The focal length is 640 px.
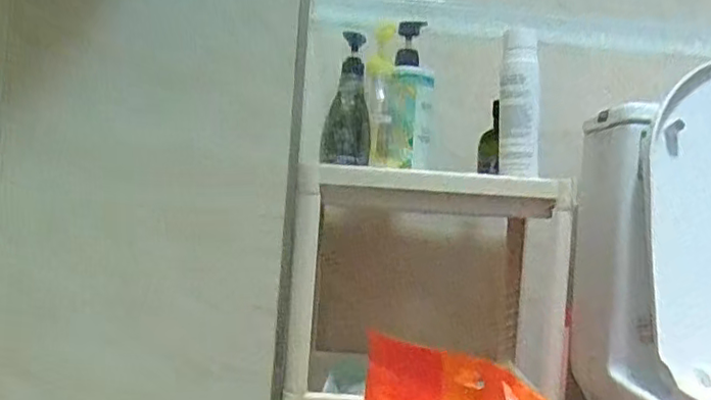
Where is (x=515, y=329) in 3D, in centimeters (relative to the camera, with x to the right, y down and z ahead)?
(26.5, 21.4, 106.2)

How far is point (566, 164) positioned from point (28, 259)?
2.700ft

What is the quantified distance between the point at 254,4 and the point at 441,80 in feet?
1.160

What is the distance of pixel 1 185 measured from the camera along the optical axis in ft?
2.518

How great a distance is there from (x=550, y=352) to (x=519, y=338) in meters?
0.055

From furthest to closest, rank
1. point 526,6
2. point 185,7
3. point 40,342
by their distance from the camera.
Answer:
point 526,6
point 40,342
point 185,7

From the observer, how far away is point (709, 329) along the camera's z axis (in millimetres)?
805

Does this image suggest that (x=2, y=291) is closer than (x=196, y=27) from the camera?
No

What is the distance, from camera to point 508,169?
850 millimetres

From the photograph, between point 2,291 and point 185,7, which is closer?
point 185,7

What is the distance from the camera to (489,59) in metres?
1.031

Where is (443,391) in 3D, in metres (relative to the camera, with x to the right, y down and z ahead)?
(0.101, 0.220, 0.736)

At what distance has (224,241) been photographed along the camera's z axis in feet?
2.722

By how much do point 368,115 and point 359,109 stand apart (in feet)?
0.085

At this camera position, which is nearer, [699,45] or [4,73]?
[4,73]

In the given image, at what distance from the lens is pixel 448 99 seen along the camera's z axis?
978 millimetres

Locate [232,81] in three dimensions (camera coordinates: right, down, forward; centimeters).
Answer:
(-16.9, -16.4, 88.2)

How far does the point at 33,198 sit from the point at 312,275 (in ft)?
1.179

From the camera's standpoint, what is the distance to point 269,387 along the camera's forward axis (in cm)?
86.7

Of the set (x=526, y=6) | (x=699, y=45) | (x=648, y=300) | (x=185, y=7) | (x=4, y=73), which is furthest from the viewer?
(x=699, y=45)

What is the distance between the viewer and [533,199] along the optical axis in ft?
2.668

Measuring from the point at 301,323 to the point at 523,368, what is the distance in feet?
1.373

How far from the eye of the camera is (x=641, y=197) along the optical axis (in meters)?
0.877
